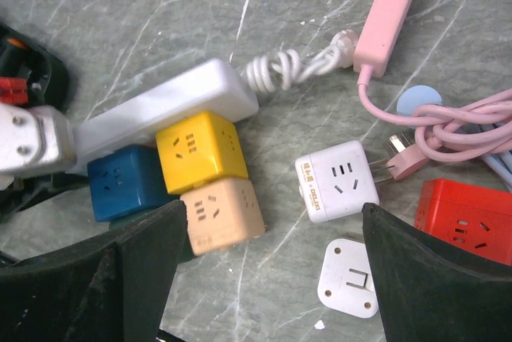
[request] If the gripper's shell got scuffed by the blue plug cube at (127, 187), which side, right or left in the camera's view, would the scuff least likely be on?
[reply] Right
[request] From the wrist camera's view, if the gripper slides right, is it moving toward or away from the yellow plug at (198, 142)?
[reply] Away from
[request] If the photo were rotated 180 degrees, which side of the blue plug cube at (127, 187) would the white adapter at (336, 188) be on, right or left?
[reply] Left
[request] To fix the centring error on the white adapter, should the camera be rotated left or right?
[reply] Right
